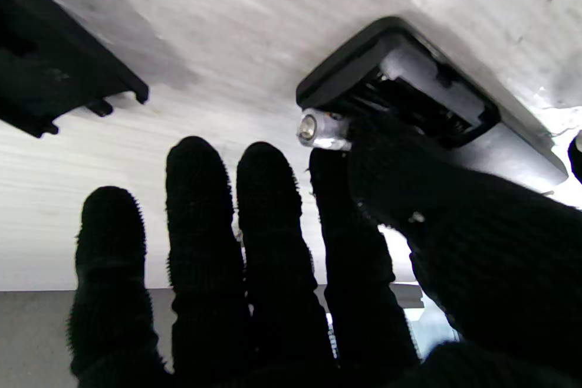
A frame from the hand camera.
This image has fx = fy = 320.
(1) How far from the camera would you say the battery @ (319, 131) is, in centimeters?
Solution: ~8.9 cm
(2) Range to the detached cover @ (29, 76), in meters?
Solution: ~0.076 m
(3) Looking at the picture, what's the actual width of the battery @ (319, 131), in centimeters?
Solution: ~1.4 cm
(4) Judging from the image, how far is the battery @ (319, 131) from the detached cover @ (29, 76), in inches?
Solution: ~2.8 in
